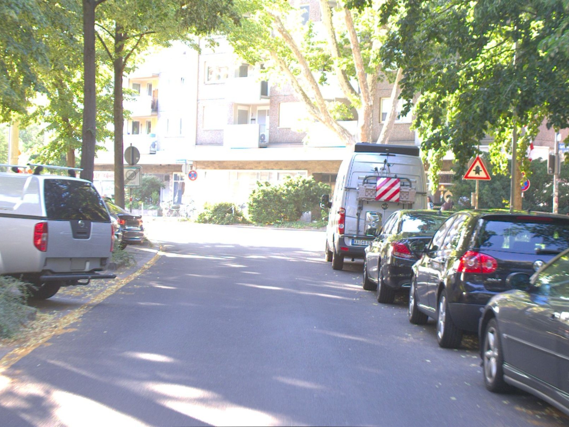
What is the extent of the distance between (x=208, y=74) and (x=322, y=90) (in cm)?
1066

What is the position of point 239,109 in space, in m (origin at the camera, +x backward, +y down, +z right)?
(-73.59, -6.25, -2.70)

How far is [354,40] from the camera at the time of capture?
196 ft

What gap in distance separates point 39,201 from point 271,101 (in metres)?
57.2

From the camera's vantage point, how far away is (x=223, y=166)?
2937 inches

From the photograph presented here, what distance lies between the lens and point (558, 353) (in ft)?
27.4

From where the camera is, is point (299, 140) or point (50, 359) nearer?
point (50, 359)

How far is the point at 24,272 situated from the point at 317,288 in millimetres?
6297

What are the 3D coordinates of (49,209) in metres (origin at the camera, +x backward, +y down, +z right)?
(-15.80, -0.05, -3.05)

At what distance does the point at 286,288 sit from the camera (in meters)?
20.5

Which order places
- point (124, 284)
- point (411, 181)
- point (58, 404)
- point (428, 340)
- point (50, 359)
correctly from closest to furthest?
point (58, 404)
point (50, 359)
point (428, 340)
point (124, 284)
point (411, 181)

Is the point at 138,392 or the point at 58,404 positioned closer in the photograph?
the point at 58,404

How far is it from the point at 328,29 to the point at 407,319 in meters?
52.5

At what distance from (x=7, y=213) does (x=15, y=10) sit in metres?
5.28

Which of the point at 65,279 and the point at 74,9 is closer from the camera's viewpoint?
the point at 65,279

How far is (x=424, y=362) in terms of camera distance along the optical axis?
11521 millimetres

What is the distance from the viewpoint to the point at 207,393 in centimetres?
937

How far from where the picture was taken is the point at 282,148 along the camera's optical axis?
68590mm

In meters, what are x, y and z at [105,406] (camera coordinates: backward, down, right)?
(-8.76, 1.38, -1.29)

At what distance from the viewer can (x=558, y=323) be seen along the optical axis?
7.98m

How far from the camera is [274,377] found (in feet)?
33.6

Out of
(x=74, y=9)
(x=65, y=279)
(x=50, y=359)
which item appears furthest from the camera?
(x=74, y=9)

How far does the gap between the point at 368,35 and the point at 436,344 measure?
46.1m
